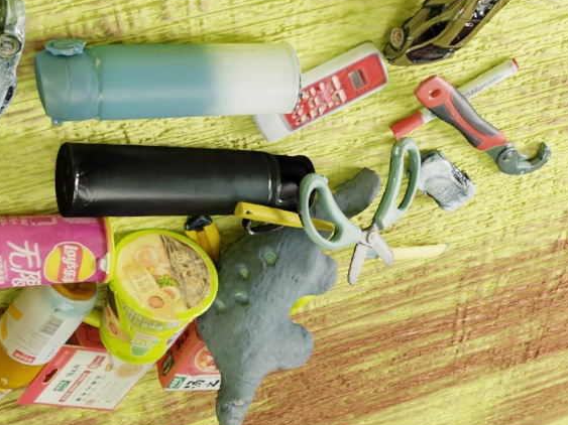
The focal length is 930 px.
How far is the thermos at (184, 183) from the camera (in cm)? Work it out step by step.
Opposite edges: (54, 172), (313, 172)
Actual size across the line of sight ≈ 24.7 cm
Size in the image = 313 − 54 = 259 px
Depth = focal length × actual size ÷ size in the image = 930 × 24.7 ÷ 259 = 88.7 cm
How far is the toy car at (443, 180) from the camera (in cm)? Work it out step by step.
Opposite edges: (421, 152), (472, 197)
Actual size across the line of sight ≈ 7.6 cm
Size in the image = √((472 − 421)² + (197 − 152)²) = 68 px
Depth = focal length × actual size ÷ size in the image = 930 × 7.6 ÷ 68 = 103.9 cm
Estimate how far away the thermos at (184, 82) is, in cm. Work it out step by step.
Opposite edges: (37, 80), (300, 80)
Actual size across the line of sight ≈ 22.2 cm
Size in the image = 300 − 37 = 263 px
Depth = focal length × actual size ÷ size in the image = 930 × 22.2 ÷ 263 = 78.5 cm
